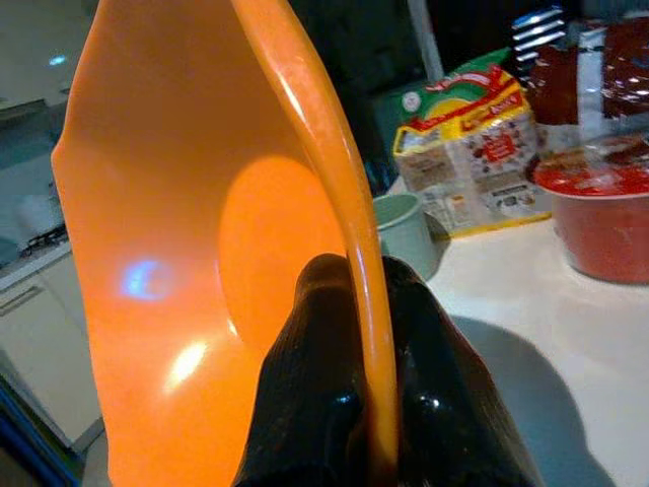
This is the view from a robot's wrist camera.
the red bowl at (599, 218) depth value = 29 centimeters
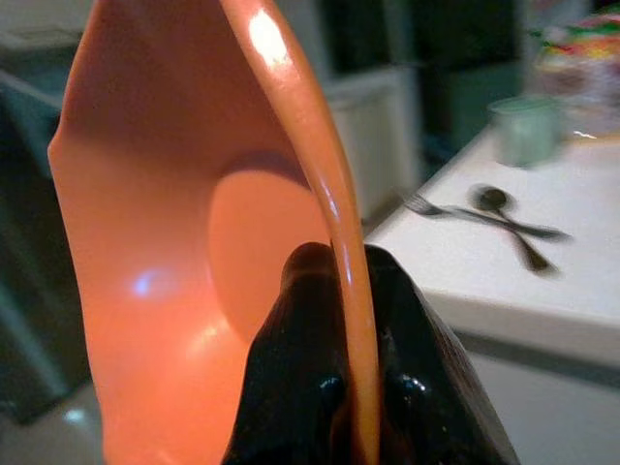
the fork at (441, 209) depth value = 46 centimeters
